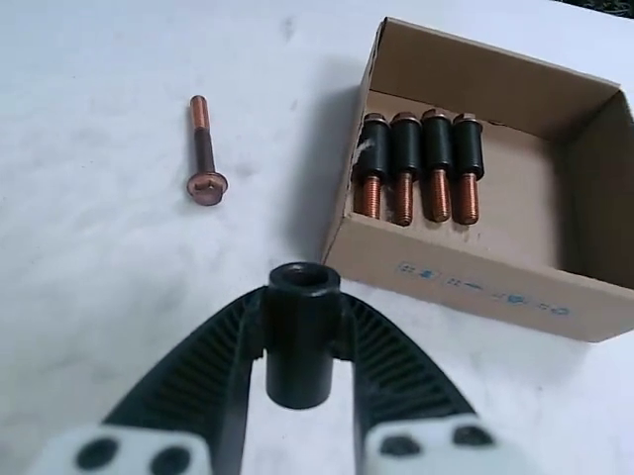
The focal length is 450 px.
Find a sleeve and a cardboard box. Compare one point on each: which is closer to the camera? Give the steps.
Sleeve: pixel (299, 346), depth ≈ 12.3 cm
Cardboard box: pixel (466, 287), depth ≈ 20.7 cm
Compare the depths: 12.3 < 20.7
Closer to the camera: sleeve
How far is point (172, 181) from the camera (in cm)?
24.0
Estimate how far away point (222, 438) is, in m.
0.08
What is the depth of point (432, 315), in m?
0.22
